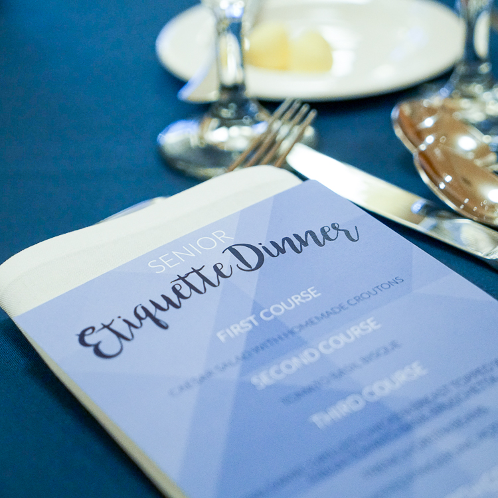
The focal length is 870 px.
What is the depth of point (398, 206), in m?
0.331
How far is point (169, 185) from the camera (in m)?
0.370
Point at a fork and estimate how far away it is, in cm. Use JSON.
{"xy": [277, 136], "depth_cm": 37.5}
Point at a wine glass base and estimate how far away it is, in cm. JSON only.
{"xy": [205, 147], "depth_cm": 38.1}
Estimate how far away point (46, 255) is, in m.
0.293
